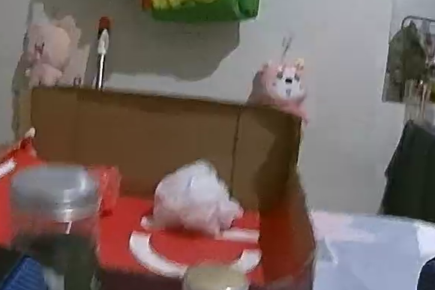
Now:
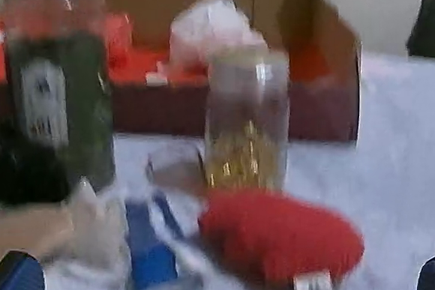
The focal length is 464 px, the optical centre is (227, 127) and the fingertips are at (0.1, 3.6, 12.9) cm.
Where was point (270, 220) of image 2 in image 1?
out of view
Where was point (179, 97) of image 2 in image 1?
[157, 284]
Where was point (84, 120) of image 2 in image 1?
out of view
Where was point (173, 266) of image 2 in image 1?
out of view
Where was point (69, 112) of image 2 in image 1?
out of view
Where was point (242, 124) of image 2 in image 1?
out of view
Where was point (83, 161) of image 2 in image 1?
out of view
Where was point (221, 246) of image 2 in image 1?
out of view
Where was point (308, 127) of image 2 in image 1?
out of view
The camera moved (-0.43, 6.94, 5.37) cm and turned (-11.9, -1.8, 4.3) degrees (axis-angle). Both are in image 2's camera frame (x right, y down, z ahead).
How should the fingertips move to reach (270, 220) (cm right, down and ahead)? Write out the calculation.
In image 1: out of view, so can't triangulate
Estimated depth ≈ 18.1 cm
Right of the camera = (x − centre x) × depth / focal length = (270 − 227) × 18.1 / 464 = 1.7 cm
Down from the camera = (y − centre y) × depth / focal length = (220 − 127) × 18.1 / 464 = 3.6 cm
Offset = (right, down, depth) − fingertips = (1.7, 3.6, 18.1) − (0.1, 3.6, 12.9) = (1.6, 0.0, 5.2) cm
If I closed now, would that point be between the fingertips? no
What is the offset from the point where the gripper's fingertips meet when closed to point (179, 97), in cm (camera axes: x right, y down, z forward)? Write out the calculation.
In image 1: (157, 284)
Lens distortion: too large to triangulate
Estimated depth ≈ 29.7 cm
Right of the camera = (x − centre x) × depth / focal length = (179 − 227) × 29.7 / 464 = -3.1 cm
Down from the camera = (y − centre y) × depth / focal length = (97 − 127) × 29.7 / 464 = -1.9 cm
Offset = (right, down, depth) − fingertips = (-3.1, -1.9, 29.7) − (0.1, 3.6, 12.9) = (-3.2, -5.5, 16.8) cm
If I closed now, would that point be between the fingertips? no
